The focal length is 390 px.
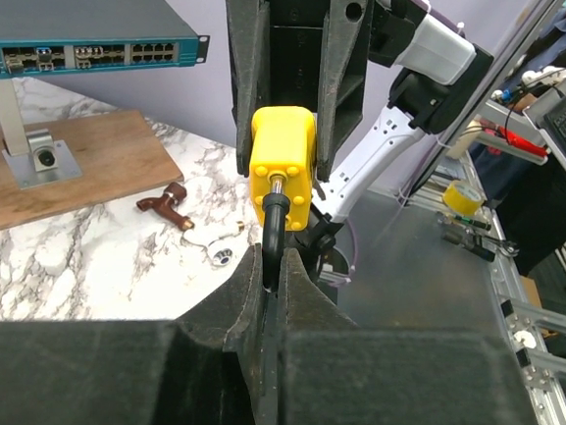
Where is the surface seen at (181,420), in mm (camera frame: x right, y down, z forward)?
(-9, 19, 36)

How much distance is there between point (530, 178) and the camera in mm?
1555

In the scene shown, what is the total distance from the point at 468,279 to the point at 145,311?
0.674 meters

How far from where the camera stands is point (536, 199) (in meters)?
1.485

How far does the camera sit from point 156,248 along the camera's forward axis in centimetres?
65.6

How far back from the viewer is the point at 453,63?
1.491 ft

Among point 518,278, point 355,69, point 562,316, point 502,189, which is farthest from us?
point 502,189

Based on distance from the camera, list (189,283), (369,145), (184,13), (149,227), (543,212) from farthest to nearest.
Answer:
(543,212)
(184,13)
(149,227)
(189,283)
(369,145)

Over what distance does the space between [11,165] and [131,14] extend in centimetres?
35.2

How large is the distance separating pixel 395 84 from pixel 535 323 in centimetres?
61.5

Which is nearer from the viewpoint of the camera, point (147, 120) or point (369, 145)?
point (369, 145)

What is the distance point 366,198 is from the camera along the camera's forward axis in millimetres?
919

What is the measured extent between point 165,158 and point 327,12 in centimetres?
63.9

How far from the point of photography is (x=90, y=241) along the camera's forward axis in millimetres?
628

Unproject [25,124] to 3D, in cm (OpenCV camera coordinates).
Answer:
(-49.4, -16.9, 73.6)

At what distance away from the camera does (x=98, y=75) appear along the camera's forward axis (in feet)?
2.760

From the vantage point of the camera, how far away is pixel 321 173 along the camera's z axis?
0.174 m

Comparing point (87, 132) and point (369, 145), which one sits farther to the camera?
point (87, 132)

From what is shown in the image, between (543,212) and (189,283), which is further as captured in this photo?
(543,212)

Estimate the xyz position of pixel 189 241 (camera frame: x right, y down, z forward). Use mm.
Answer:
(-164, 52, 682)

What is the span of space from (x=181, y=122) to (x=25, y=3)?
461 mm

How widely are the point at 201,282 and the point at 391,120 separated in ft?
1.297

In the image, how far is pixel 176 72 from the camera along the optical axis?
2.684 ft
